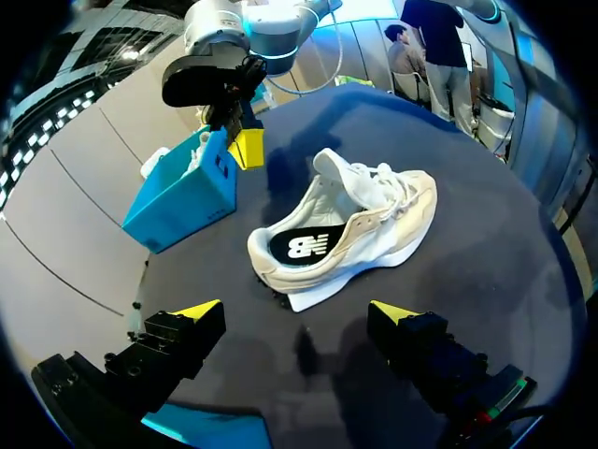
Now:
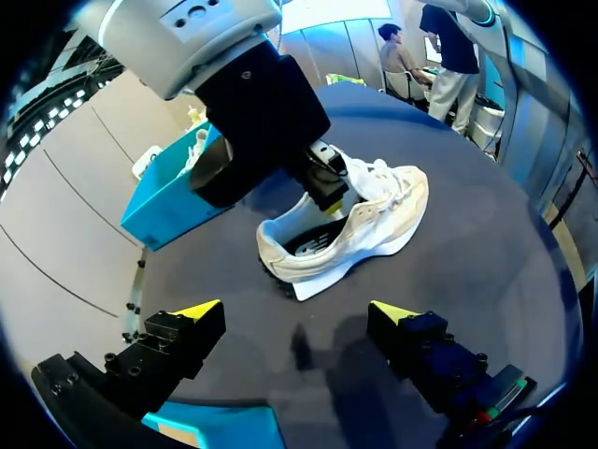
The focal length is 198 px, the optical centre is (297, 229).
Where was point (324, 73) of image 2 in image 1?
[332, 75]
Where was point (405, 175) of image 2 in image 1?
[411, 180]
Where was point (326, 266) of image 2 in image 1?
[322, 278]
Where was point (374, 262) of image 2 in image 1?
[376, 273]
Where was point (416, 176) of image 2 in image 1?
[423, 181]
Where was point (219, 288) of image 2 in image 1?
[216, 294]
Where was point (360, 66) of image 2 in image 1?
[368, 68]
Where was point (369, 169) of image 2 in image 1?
[372, 174]
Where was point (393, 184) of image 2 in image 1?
[398, 191]
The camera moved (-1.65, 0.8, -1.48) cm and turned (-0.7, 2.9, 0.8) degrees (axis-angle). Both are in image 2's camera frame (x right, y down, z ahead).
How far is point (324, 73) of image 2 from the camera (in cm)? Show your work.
Match in image 1: (332, 75)
Lens distortion: too large to triangulate
Depth ≈ 156.1 cm
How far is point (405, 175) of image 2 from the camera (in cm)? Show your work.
Match in image 1: (411, 180)
Lens distortion: too large to triangulate
Depth ≈ 25.4 cm
